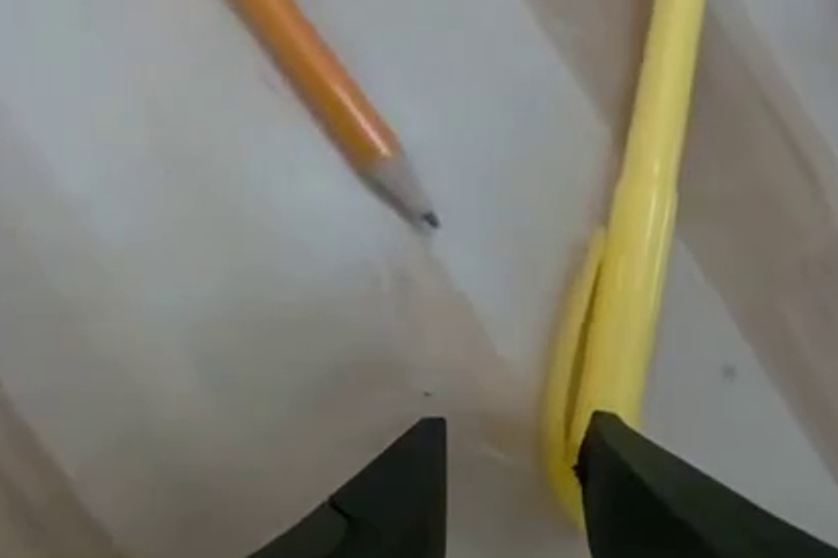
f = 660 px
The yellow marker near x=613, y=303 is the target. How far do I shift sideways and vertically to align?
Right: 0.017 m / up: 0.021 m.
would 0.01 m of forward travel leave the gripper short of the orange pencil near x=311, y=65
Yes.
Tell me whether the orange pencil near x=311, y=65 sits left of the fingers.
Yes.
Please report the distance between the lens and the yellow marker near x=613, y=303.
0.113 m.
